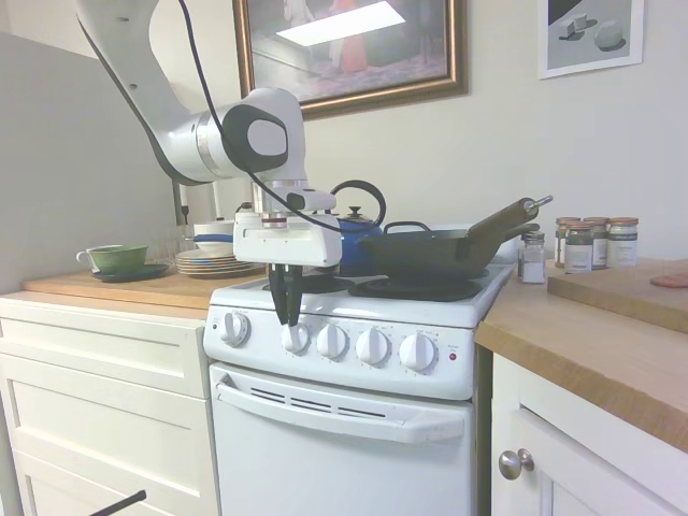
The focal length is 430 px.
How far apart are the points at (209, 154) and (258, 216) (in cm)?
14.7
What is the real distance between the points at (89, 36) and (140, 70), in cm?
6.0
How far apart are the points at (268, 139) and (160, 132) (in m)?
0.148
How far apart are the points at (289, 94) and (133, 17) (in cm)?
21.6
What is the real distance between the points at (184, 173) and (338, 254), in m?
0.239
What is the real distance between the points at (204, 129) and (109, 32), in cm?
13.6
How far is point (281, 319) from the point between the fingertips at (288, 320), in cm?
1.3
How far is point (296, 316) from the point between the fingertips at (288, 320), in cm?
1.4
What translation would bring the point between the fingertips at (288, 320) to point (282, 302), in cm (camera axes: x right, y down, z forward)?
-0.9, -3.0, -1.0
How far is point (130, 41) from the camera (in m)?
0.494
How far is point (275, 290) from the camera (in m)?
0.669
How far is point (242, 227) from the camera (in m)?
0.685
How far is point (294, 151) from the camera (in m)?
0.613
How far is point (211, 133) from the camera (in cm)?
52.4
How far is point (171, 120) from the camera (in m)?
0.575
